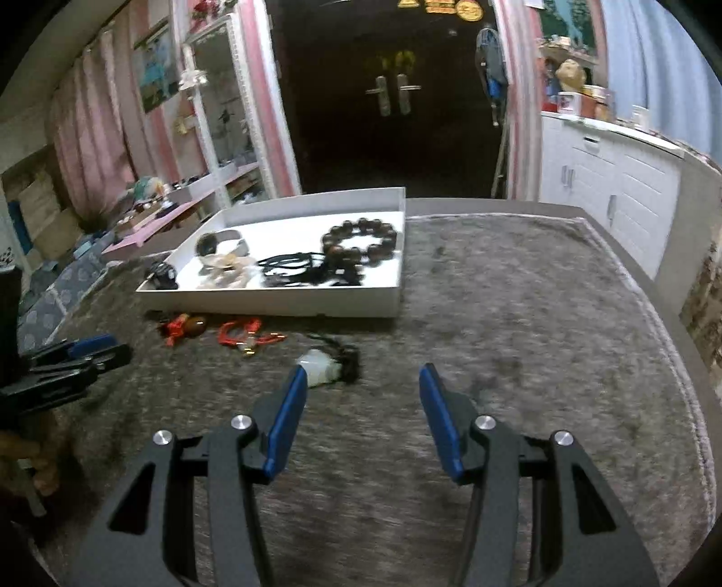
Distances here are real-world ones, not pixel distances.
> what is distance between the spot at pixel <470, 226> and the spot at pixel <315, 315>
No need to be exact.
232 mm
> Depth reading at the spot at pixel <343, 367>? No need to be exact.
187 mm
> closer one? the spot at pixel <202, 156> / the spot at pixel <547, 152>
the spot at pixel <547, 152>
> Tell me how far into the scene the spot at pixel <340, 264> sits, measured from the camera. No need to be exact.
276 mm
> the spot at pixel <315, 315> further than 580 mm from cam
no
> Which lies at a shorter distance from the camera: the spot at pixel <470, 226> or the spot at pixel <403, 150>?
the spot at pixel <470, 226>
